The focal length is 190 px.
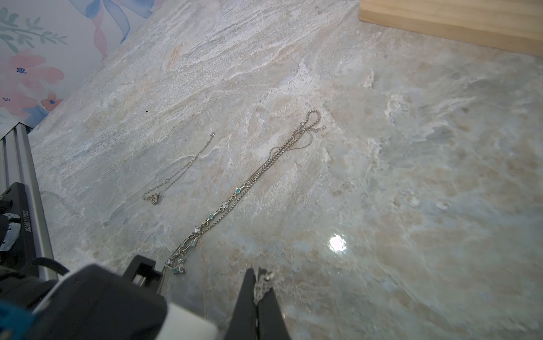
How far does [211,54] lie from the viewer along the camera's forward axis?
12.17 inches

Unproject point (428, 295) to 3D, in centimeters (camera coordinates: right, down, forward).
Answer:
(11.2, 7.7, 12.5)

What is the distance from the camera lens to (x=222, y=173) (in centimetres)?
21.2

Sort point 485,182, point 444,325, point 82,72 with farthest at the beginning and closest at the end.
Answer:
point 82,72 > point 485,182 > point 444,325

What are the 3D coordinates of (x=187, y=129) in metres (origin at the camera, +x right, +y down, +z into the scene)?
(-0.098, -0.051, 0.258)

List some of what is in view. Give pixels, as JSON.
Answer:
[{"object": "short chain", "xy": [178, 173]}]

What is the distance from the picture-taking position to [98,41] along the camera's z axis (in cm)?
46.3

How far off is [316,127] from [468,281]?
0.500 ft

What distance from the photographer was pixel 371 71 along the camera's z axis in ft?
0.674

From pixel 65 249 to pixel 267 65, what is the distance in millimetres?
341

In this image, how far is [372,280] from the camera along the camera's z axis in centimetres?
13.6

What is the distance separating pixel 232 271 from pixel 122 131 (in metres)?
0.272

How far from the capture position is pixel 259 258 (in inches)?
6.52

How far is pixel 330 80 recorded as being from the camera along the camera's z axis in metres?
0.217

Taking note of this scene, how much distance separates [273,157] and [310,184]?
0.153 feet

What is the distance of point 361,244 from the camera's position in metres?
0.147

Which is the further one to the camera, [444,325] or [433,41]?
[433,41]

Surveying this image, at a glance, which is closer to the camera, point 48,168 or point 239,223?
point 239,223
